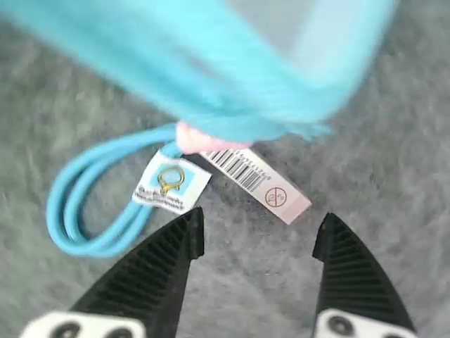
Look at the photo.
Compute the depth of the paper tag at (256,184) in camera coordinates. 14 centimeters
